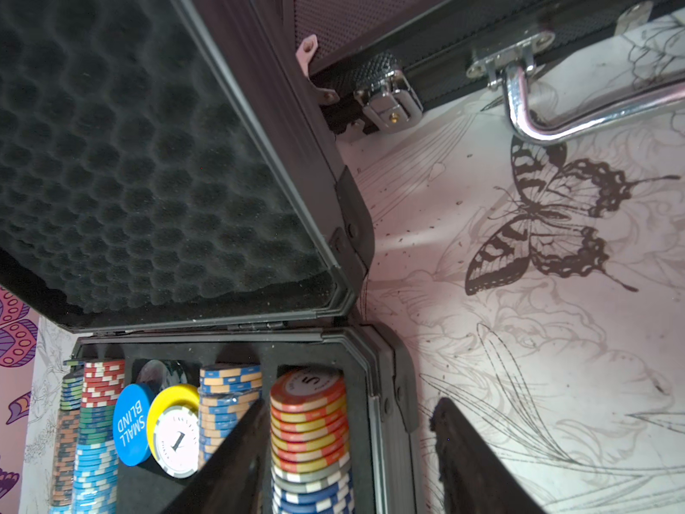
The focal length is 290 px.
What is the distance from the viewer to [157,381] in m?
0.215

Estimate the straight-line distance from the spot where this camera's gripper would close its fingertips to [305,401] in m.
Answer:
0.034

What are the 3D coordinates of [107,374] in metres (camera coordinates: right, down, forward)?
(-0.183, 0.085, 0.232)

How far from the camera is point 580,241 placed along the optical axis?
0.419 feet

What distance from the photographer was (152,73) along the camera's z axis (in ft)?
0.415

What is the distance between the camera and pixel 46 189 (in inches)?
7.77

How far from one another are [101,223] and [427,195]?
21.3 centimetres

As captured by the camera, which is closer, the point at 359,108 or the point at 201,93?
the point at 201,93

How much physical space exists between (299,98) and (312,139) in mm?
15

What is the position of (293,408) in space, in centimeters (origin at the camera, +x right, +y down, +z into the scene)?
(-2.1, 5.9, 12.2)

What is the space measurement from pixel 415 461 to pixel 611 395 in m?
0.089

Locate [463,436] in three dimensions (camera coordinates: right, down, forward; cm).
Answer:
(3.2, 4.4, 7.6)

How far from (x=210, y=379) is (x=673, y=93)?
235 millimetres

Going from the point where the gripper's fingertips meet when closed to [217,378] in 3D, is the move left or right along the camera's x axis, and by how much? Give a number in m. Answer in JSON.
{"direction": "left", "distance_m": 0.067}

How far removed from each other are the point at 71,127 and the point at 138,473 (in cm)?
21.1

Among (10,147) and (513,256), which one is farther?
(10,147)

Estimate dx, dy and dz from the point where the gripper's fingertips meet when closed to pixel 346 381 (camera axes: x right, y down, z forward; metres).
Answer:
(-0.001, 0.002, 0.033)

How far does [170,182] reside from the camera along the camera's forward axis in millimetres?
157

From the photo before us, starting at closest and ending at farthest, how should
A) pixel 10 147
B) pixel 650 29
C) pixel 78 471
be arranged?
pixel 650 29, pixel 10 147, pixel 78 471

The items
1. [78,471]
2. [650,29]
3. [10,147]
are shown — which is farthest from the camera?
[78,471]

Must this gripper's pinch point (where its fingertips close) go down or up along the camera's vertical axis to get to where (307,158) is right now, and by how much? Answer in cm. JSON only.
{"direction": "up", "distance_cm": 8.4}

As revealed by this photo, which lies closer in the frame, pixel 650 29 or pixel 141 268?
pixel 650 29

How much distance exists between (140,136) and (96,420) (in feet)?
0.679

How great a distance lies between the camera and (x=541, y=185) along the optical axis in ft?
0.452

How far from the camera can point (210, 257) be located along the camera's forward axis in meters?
0.174

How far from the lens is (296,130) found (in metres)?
0.107

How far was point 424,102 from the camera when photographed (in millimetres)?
162
